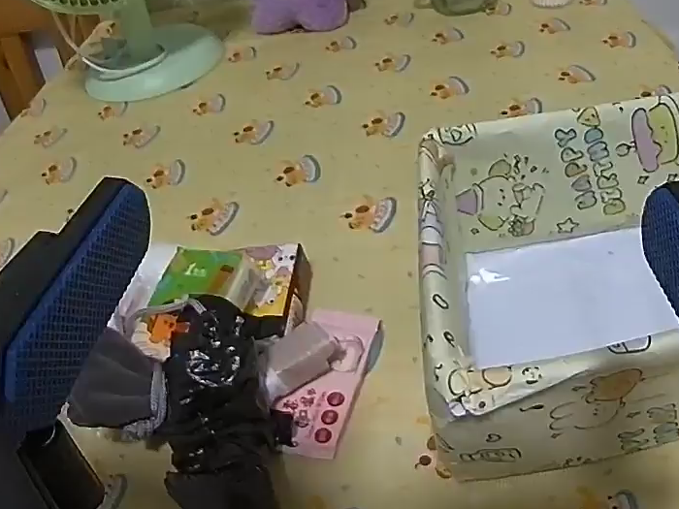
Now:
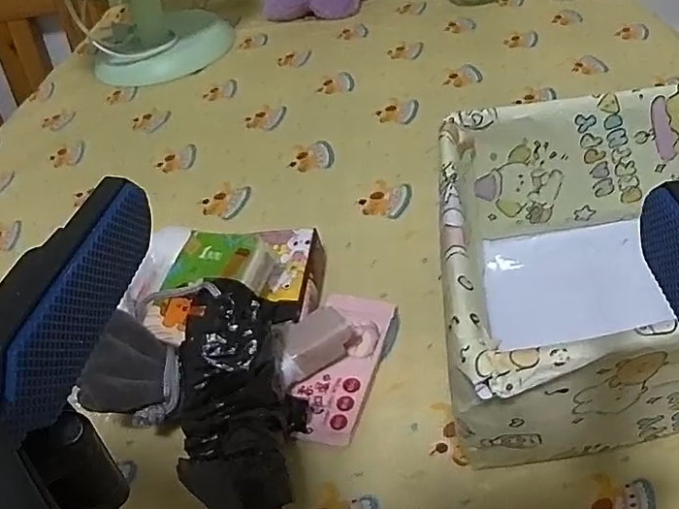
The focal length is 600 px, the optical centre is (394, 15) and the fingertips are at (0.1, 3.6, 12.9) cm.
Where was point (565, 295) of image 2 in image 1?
[549, 307]
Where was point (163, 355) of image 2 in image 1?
[150, 371]
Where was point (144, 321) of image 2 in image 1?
[131, 337]
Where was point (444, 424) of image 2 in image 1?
[427, 438]
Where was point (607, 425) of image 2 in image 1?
[587, 439]
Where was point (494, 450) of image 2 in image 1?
[474, 464]
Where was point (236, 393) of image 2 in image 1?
[222, 408]
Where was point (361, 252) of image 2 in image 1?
[347, 266]
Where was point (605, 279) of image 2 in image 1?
[591, 290]
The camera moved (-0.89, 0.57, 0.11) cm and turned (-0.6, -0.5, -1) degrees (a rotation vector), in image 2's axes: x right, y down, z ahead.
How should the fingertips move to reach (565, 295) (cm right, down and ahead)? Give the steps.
Match in image 1: (549, 307)
Lens distortion: too large to triangulate
Depth ≈ 28.5 cm
Right of the camera ≈ 9.1 cm
Down from the camera ≈ 14.9 cm
From the fingertips = (right, down, depth) − fingertips = (9.1, 14.9, 28.5) − (0.1, 3.6, 12.9) = (9.0, 11.3, 15.6) cm
Between the fingers? no
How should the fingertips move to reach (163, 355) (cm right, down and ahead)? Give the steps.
Match in image 1: (150, 371)
Lens distortion: too large to triangulate
Depth ≈ 24.1 cm
Right of the camera ≈ -11.2 cm
Down from the camera ≈ 16.5 cm
From the fingertips = (right, down, depth) − fingertips = (-11.2, 16.5, 24.1) − (0.1, 3.6, 12.9) = (-11.3, 12.9, 11.2) cm
Between the fingers? no
